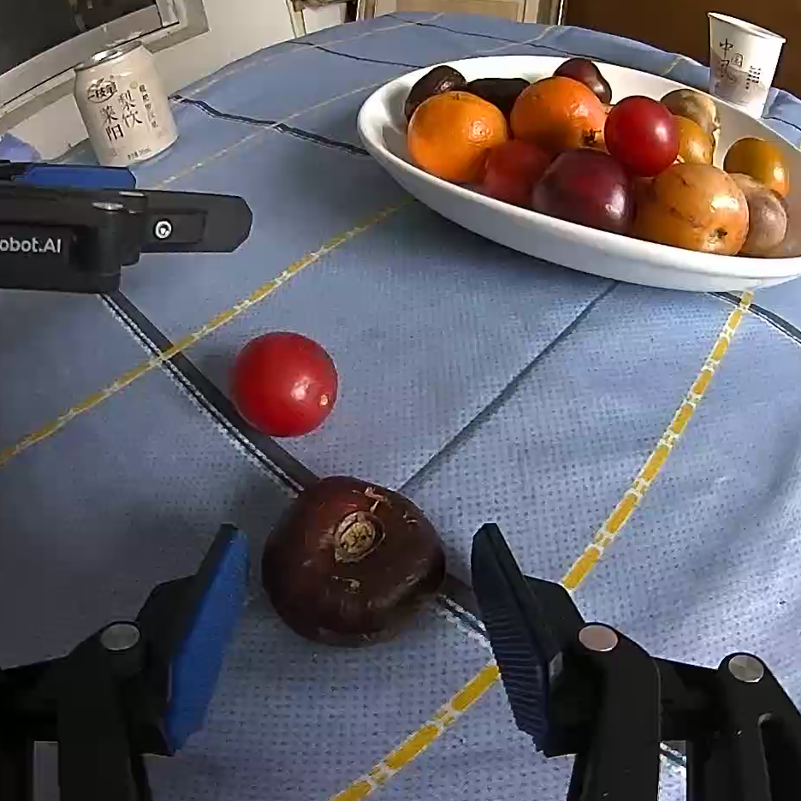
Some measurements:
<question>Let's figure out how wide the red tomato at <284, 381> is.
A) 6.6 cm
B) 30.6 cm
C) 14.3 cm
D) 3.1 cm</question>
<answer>D)</answer>
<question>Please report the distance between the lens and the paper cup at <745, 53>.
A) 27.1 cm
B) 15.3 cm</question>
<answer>A)</answer>
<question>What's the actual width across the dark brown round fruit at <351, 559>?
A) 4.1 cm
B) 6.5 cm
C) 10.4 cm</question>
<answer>A)</answer>
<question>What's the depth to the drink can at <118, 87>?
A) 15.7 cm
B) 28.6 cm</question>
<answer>B)</answer>
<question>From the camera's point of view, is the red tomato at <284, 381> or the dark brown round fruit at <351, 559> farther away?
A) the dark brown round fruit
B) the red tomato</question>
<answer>B)</answer>
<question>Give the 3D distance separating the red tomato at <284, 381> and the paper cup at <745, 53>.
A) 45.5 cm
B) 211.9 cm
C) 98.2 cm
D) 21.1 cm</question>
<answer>A)</answer>
